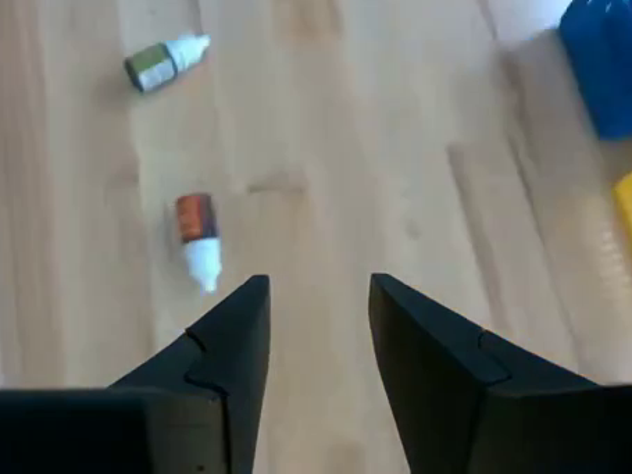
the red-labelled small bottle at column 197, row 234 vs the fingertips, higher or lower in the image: higher
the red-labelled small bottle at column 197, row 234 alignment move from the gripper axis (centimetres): left: 5.4 / down: 2.7
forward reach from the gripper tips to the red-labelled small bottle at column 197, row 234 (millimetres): 107
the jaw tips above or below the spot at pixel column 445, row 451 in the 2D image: above
